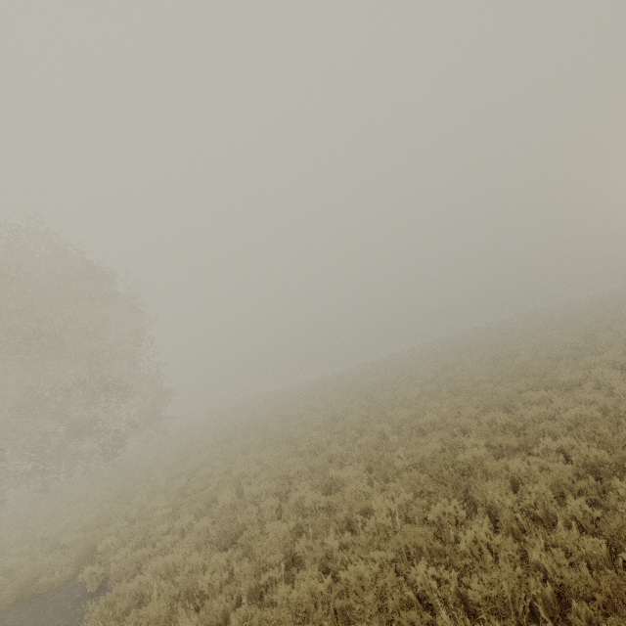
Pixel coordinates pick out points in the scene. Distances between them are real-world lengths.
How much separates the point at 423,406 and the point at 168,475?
1242 centimetres

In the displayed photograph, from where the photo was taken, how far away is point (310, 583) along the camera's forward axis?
15.2 ft

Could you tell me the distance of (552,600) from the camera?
3783mm

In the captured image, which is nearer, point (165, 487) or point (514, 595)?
point (514, 595)

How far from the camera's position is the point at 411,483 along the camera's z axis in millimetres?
7062

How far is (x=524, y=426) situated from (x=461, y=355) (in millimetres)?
17664

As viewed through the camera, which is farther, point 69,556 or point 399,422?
point 399,422

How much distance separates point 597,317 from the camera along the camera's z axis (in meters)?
23.0

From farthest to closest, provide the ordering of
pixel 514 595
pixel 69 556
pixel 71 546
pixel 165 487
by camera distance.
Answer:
pixel 165 487, pixel 71 546, pixel 69 556, pixel 514 595

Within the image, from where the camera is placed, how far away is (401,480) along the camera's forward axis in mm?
7207

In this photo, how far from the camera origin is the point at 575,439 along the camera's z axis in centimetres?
681

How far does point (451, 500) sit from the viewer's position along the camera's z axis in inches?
231

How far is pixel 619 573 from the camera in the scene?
3.99m

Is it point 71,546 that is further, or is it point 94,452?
point 94,452

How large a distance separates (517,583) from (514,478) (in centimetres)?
297

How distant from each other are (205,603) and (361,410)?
35.2 ft

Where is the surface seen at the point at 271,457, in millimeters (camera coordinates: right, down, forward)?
(-1674, 5809, 12602)

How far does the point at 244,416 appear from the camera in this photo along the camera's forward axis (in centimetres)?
2788

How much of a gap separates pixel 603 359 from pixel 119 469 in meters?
26.1

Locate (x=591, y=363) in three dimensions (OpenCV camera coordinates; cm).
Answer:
(1054, 191, 1186)

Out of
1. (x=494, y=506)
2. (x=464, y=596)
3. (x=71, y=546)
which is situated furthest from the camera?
(x=71, y=546)

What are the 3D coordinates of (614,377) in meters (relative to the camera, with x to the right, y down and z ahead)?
(9.36, 1.99, 9.71)
